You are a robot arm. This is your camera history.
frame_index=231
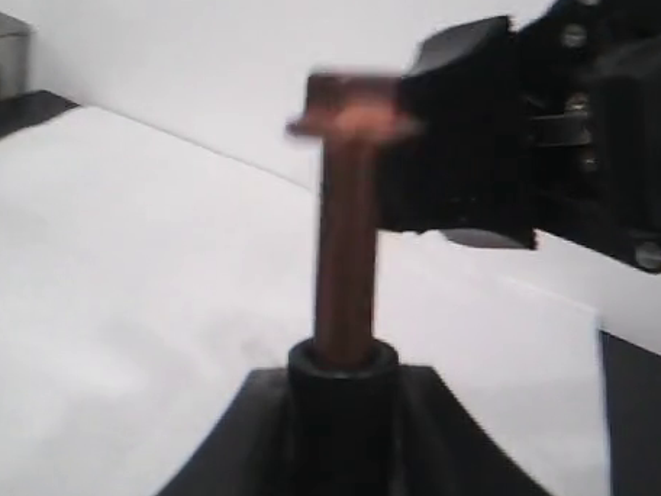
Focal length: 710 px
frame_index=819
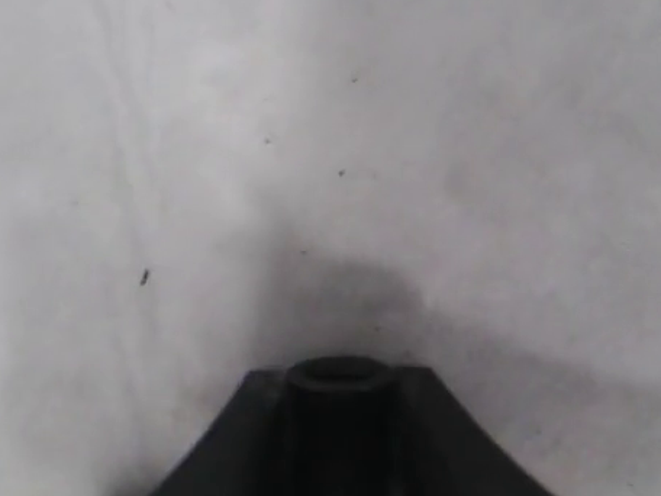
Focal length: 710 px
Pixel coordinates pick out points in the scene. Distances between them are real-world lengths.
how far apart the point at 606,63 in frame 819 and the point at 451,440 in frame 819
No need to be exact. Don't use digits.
Seven centimetres

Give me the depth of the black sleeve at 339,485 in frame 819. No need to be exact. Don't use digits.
Eleven centimetres

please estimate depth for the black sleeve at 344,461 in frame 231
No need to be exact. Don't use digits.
Ten centimetres

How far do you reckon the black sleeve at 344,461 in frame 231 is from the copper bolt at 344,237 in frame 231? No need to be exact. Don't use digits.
Three centimetres

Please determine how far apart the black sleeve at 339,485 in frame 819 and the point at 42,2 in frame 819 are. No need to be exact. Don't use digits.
Nine centimetres

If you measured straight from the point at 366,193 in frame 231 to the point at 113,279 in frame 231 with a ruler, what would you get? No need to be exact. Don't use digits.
Forty-nine centimetres

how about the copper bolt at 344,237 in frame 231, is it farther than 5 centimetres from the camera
Yes

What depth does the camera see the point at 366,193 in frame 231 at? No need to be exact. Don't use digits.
Ten centimetres

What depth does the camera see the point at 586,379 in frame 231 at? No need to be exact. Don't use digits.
Sixty-one centimetres

